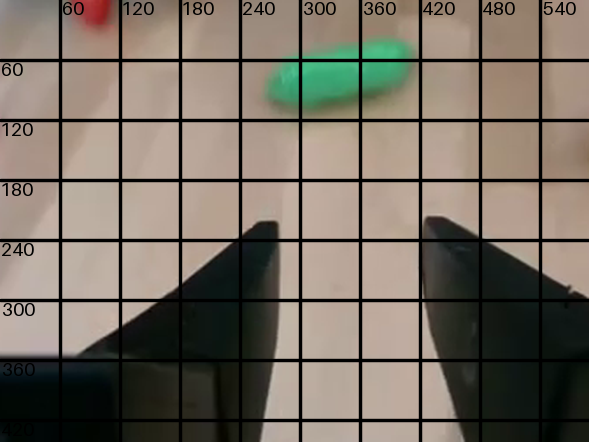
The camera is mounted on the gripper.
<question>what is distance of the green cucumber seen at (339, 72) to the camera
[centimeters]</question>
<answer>It's 32.8 cm away.</answer>
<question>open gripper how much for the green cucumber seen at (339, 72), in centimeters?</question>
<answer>Best guess: 3.5 cm.</answer>
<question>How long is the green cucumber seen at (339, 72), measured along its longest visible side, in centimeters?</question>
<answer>Around 8.8 cm, longest side.</answer>
